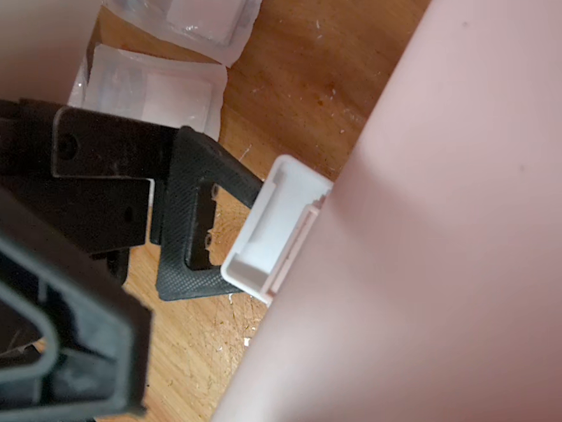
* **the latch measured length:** 4 centimeters
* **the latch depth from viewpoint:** 12 centimeters
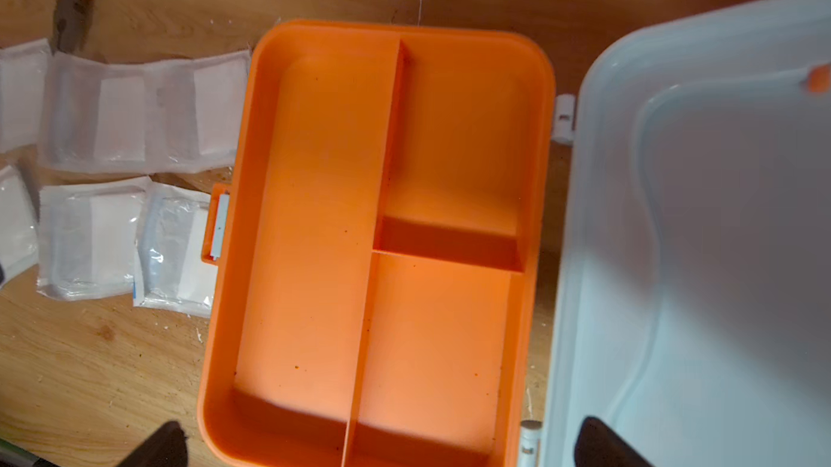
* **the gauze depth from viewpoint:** 36 centimeters
